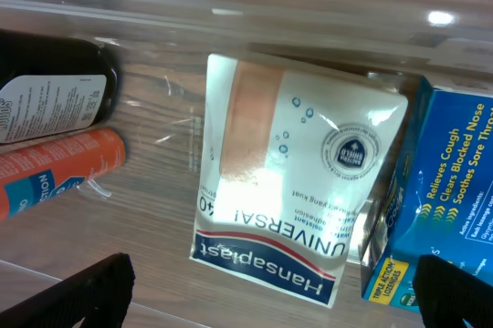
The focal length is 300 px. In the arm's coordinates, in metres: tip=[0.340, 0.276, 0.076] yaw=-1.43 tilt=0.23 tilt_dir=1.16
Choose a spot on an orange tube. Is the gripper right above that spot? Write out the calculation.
Orange tube: pixel (27, 174)
Going straight down, the gripper lands at: (298, 179)
Offset right in the picture ≈ -0.116 m
Offset up in the picture ≈ 0.016 m
Picture right, in the arm's axes = (cos(yaw), sin(yaw)) = (cos(-1.43), sin(-1.43)) = (0.140, -0.990)
Picture up, in the arm's axes = (-sin(yaw), cos(yaw)) = (0.990, 0.140)
Move = offset right × picture right + offset up × picture up = -0.116 × (0.140, -0.990) + 0.016 × (0.990, 0.140) = (0.000, 0.117) m
New position = tip + move = (0.340, 0.276) + (0.000, 0.117) = (0.340, 0.393) m
Length of the move = √(0.000² + 0.117²) = 0.117 m
Lined up (within 0.02 m)? 0.117 ≥ 0.02, so no
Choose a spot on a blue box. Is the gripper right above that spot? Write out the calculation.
Blue box: pixel (474, 210)
Going straight down, the gripper lands at: (298, 179)
Offset right in the picture ≈ 0.076 m
Offset up in the picture ≈ 0.008 m (as if seen from straight overhead; perspective puts the point's pixel below the landing spot)
Picture right, in the arm's axes = (cos(yaw), sin(yaw)) = (cos(-1.43), sin(-1.43)) = (0.140, -0.990)
Picture up, in the arm's axes = (-sin(yaw), cos(yaw)) = (0.990, 0.140)
Move = offset right × picture right + offset up × picture up = 0.076 × (0.140, -0.990) + 0.008 × (0.990, 0.140) = (0.019, -0.074) m
New position = tip + move = (0.340, 0.276) + (0.019, -0.074) = (0.359, 0.202) m
Length of the move = √(0.019² + (-0.074)²) = 0.076 m
Lined up (within 0.02 m)? 0.076 ≥ 0.02, so no
